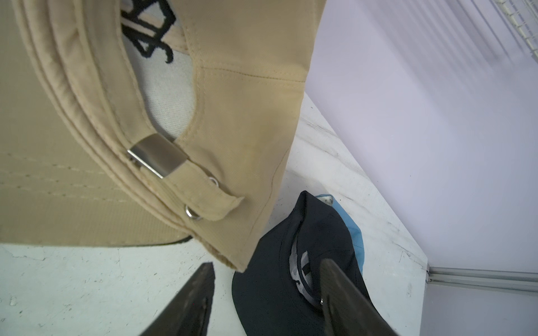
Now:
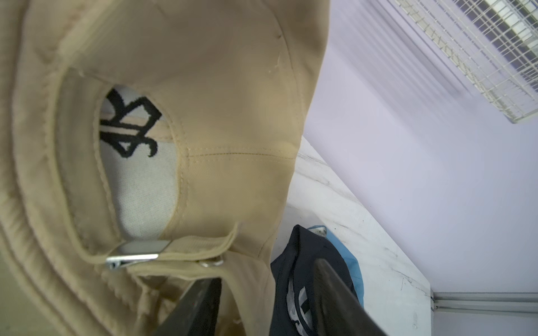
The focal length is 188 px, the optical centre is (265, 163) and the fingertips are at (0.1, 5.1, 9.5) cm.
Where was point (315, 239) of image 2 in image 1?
[321, 207]
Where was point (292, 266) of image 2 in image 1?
[296, 230]
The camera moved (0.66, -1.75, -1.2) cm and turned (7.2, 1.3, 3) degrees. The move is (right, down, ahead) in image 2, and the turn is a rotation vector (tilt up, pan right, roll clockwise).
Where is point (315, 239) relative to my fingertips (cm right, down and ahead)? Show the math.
Match in image 1: (321, 207)
Lens distortion: small, but non-square pixels can throw off triangulation
Estimated depth ≈ 30.5 cm
Right of the camera ≈ 8.1 cm
Down from the camera ≈ 11.5 cm
From the fingertips = (right, down, depth) - fingertips = (8.1, 11.5, 30.5) - (0.1, 5.1, 9.5) = (8.0, 6.4, 21.0) cm
Between the fingers? no
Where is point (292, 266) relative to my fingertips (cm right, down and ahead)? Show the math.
Match in image 1: (296, 230)
Lens distortion: small, but non-square pixels can throw off triangulation
Estimated depth ≈ 28.2 cm
Right of the camera ≈ 4.0 cm
Down from the camera ≈ 14.4 cm
From the fingertips = (right, down, depth) - fingertips = (4.0, 14.4, 28.2) - (0.1, 5.1, 9.5) = (3.9, 9.3, 18.7) cm
Between the fingers? no
